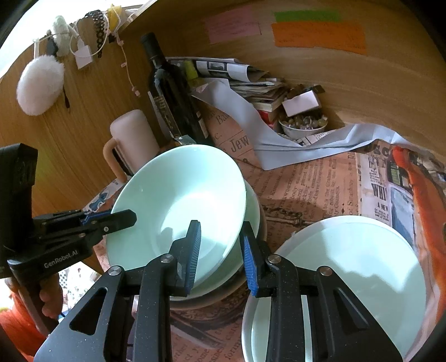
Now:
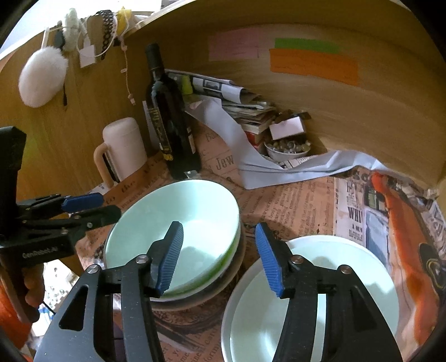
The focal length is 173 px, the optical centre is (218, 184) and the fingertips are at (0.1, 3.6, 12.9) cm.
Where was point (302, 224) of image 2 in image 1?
[326, 203]
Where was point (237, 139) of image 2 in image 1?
[250, 119]
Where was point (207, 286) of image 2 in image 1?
[227, 280]
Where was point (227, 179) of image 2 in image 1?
[244, 160]
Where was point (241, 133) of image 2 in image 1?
[253, 112]
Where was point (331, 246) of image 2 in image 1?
[355, 227]
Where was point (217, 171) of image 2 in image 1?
[233, 154]
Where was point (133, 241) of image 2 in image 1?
[151, 238]
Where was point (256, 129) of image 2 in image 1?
[268, 107]
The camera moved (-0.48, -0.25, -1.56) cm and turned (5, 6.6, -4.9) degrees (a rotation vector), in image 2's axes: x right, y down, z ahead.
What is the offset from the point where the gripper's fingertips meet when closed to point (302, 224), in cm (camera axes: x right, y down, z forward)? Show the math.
Match in image 1: (326, 203)
Lens distortion: too large to triangulate
Depth by eye ≈ 23.1 cm
Right of the camera ≈ 12.5 cm
Down from the camera ≈ 5.9 cm
Offset = (right, down, depth) - fingertips = (12.5, 5.9, 23.1) - (0.1, 3.6, 12.9) = (12.4, 2.3, 10.2) cm
Between the fingers? no
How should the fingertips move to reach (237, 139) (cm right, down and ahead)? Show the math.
Match in image 1: (250, 119)
Lens distortion: small
With the camera's turn undone = (250, 119) rotated by (-5, -6.6, 4.9) degrees = (234, 139)
Disparity in x = 234 - 237 = -3 px, too small to triangulate
Depth by eye ≈ 33.6 cm
Right of the camera ≈ 3.7 cm
Down from the camera ≈ -9.0 cm
Offset = (right, down, depth) - fingertips = (3.7, -9.0, 33.6) - (0.1, 3.6, 12.9) = (3.6, -12.6, 20.7) cm
Between the fingers? no
